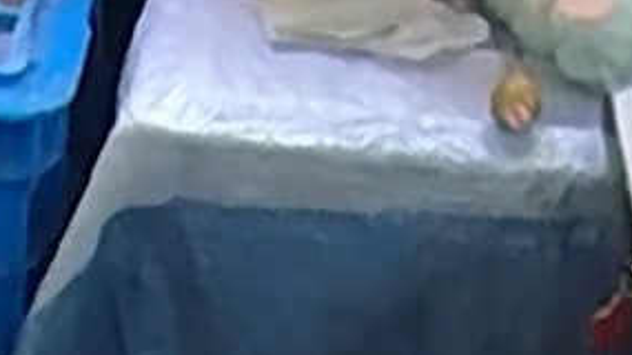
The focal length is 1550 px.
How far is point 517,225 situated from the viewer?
631 millimetres

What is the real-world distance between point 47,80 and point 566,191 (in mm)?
217

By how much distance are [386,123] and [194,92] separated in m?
0.082

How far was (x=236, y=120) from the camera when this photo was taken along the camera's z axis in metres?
0.623

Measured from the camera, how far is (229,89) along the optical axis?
64.9 cm

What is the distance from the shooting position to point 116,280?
26.29 inches

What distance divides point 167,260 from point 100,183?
5.1cm

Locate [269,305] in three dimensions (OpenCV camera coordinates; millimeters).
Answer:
(-20, 54, 660)

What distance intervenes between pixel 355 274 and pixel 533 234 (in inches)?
2.97

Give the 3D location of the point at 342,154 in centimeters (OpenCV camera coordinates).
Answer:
(1.1, -0.9, 62.5)

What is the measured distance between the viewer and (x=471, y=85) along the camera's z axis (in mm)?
678

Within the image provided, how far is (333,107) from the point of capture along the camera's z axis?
64.7 centimetres

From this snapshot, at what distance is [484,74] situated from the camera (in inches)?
27.21

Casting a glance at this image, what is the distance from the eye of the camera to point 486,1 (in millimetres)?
740

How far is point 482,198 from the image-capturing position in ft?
2.054

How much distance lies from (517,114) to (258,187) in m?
0.111

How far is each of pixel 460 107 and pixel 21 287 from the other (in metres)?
0.208

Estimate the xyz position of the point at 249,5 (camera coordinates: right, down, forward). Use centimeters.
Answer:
(-3.0, -7.8, 70.0)
